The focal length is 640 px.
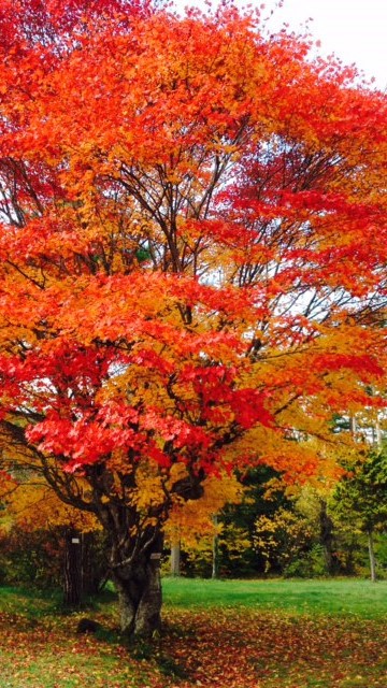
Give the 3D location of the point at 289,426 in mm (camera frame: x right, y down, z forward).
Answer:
(1697, 1450, 11297)

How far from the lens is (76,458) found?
8391 mm

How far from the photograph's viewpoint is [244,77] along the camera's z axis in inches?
354

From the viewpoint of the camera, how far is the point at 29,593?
59.3 ft

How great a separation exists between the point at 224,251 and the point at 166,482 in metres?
4.06

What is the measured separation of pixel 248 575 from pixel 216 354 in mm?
27640

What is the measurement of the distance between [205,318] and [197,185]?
90.8 inches

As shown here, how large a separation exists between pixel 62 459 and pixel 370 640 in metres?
6.77

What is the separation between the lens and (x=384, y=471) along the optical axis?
25.9m

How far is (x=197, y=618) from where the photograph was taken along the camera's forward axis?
1504 centimetres

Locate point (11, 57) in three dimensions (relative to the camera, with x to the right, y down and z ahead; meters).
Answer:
(-2.95, -4.64, 10.37)

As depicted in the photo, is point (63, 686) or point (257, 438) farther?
point (257, 438)

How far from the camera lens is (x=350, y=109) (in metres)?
9.80

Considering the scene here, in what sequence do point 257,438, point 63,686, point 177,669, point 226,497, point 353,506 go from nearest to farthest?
point 63,686 → point 177,669 → point 257,438 → point 226,497 → point 353,506

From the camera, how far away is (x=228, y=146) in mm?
9172

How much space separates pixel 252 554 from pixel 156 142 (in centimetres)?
2820

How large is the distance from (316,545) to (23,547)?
18.6 m

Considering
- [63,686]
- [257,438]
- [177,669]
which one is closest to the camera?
[63,686]

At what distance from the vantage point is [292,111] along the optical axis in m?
9.55

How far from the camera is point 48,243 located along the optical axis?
29.5 ft

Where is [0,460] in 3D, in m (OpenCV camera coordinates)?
(-4.07, 2.46, 13.52)

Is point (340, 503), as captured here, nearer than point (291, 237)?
No

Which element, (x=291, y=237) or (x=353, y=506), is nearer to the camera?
(x=291, y=237)
